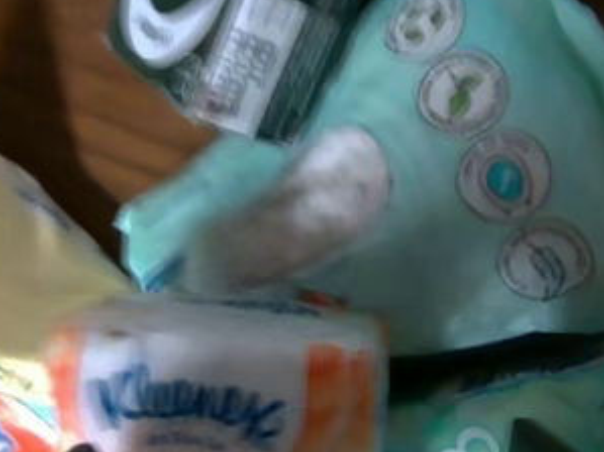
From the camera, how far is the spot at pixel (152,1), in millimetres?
Depth: 138 mm.

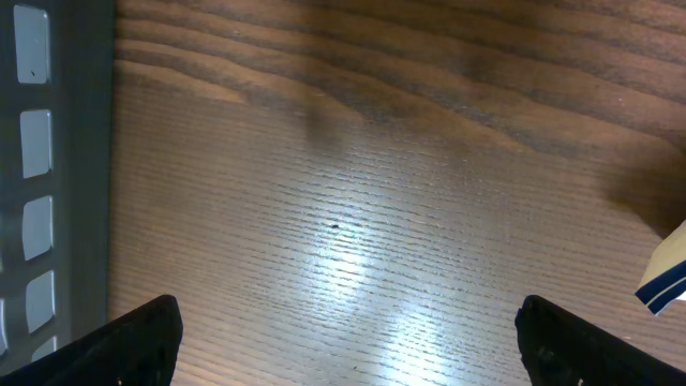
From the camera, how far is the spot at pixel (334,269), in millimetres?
Depth: 188 mm.

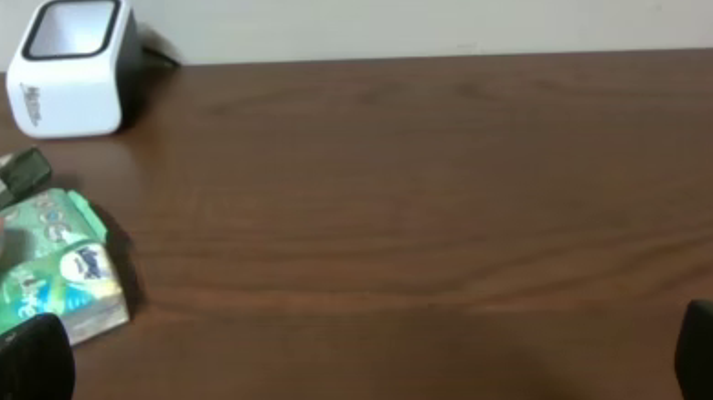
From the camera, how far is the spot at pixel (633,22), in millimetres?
Depth: 581 mm.

